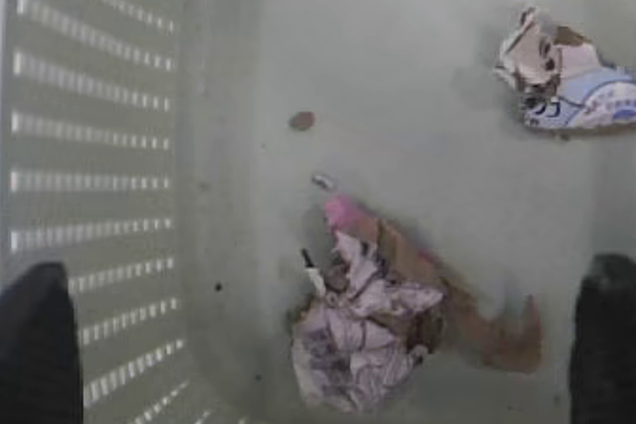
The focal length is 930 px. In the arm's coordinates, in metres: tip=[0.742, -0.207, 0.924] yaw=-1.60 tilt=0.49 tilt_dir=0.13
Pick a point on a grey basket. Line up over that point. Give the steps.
Grey basket: at (99, 50)
Where the gripper would land: (350, 221)
Offset right in the image: about -0.055 m
Offset up in the image: about 0.040 m
Image right, in the arm's axes = (cos(yaw), sin(yaw)) = (cos(-1.60), sin(-1.60)) = (-0.029, -1.000)
Image up, in the arm's axes = (-sin(yaw), cos(yaw)) = (1.000, -0.029)
Move = offset right * image right + offset up * image up = -0.055 * (-0.029, -1.000) + 0.040 * (1.000, -0.029) = (0.042, 0.054) m
Goal = tip + move = (0.742, -0.207) + (0.042, 0.054) = (0.784, -0.153) m
Length of the move = sqrt(0.042^2 + 0.054^2) = 0.068 m
Already lined up (within 0.02 m)? 0.068 >= 0.02, so no
